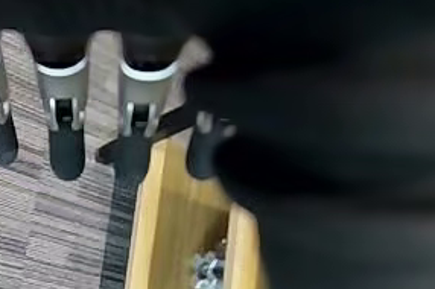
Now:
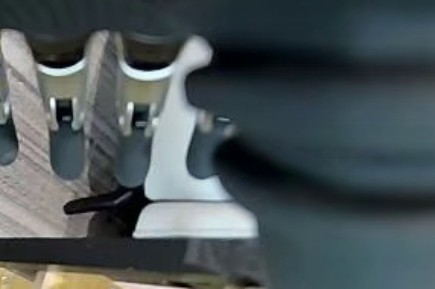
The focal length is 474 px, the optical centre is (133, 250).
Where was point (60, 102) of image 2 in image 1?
on the gripper
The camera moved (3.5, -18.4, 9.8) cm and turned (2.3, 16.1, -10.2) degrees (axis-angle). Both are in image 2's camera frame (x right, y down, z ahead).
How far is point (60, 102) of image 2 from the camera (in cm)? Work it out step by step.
Match in image 1: it moves with the camera, so can't triangulate
Depth by eye ≈ 14.3 cm
